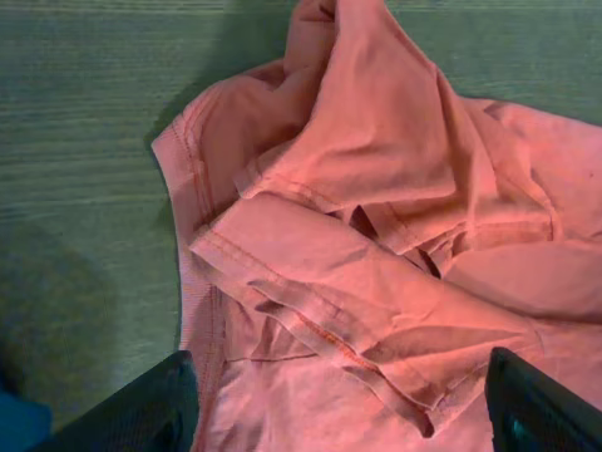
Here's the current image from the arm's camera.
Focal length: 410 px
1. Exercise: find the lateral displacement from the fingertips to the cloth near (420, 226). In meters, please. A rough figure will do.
Right 0.04 m
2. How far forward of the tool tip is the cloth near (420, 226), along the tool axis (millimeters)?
138 mm
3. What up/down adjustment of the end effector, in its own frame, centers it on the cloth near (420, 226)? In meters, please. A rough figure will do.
Down 0.03 m
